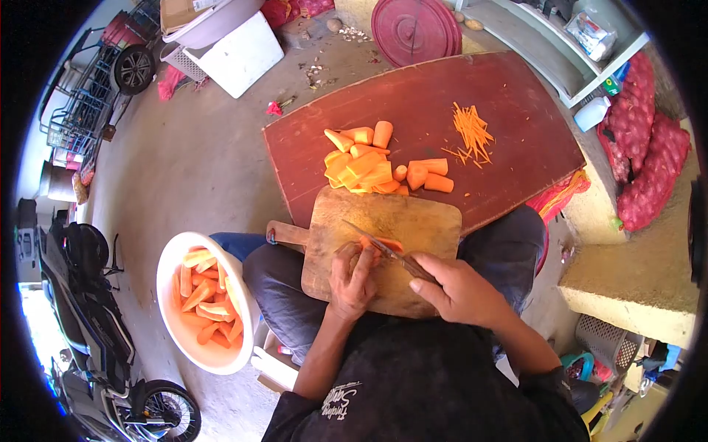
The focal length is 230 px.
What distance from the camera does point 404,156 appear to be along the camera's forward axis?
46.0 cm

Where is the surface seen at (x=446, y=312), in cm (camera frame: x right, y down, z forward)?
(10.7, 10.3, 26.2)

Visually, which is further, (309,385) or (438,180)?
(438,180)

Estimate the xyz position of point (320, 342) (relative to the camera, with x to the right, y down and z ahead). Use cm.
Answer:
(-7.8, 20.7, 38.1)

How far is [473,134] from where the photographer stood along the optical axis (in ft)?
1.430

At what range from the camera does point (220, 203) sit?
3.089 ft

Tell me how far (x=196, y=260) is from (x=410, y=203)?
21.00 inches

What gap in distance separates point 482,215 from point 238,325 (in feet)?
2.053

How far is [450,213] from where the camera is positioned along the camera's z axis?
0.416 m

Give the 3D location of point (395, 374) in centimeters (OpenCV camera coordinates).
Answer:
(4.6, 19.7, 26.4)

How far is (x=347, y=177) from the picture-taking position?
0.422 metres

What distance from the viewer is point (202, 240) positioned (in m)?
0.420

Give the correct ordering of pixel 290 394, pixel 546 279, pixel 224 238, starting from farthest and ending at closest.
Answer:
pixel 546 279 → pixel 224 238 → pixel 290 394

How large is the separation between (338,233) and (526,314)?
958 mm

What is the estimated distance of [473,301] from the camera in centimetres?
25.0

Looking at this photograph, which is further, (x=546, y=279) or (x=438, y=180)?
(x=546, y=279)

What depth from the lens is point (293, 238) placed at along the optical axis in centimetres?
45.0

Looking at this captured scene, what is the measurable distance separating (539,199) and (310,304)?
0.701 meters

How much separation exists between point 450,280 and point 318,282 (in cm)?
26.6

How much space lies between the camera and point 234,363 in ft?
1.301

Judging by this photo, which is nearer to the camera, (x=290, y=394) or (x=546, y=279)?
(x=290, y=394)

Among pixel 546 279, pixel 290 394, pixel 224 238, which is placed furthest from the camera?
pixel 546 279

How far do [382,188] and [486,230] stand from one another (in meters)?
0.304
